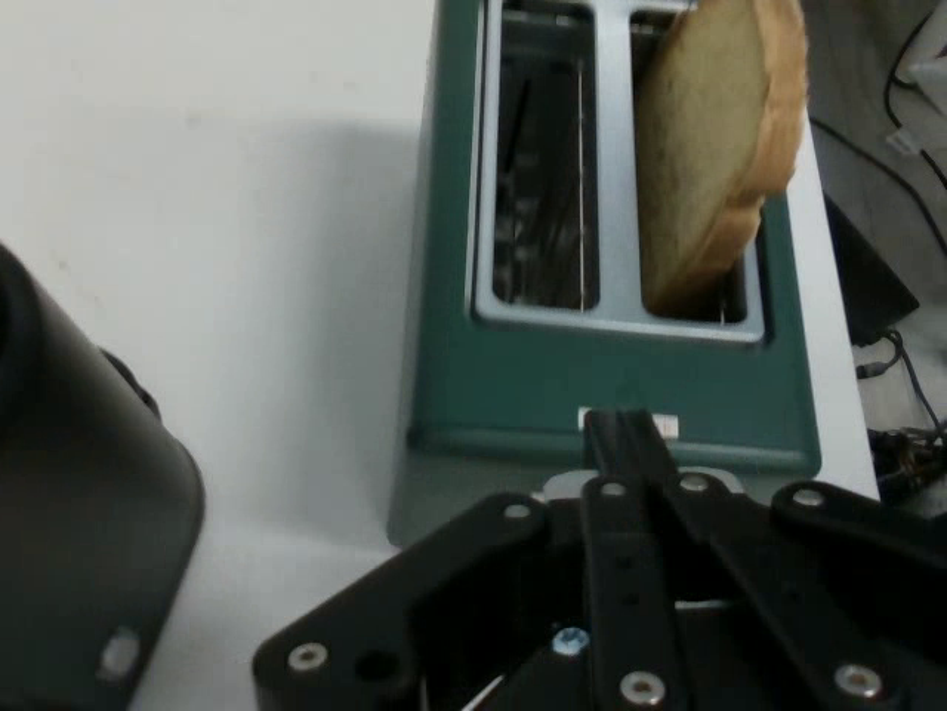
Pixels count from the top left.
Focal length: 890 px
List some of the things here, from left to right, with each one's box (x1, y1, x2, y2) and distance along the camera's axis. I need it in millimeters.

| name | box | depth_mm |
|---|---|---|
| black cylindrical container | [0, 247, 203, 711] | 299 |
| green toaster | [389, 0, 820, 545] | 283 |
| bread slice | [635, 0, 806, 316] | 300 |

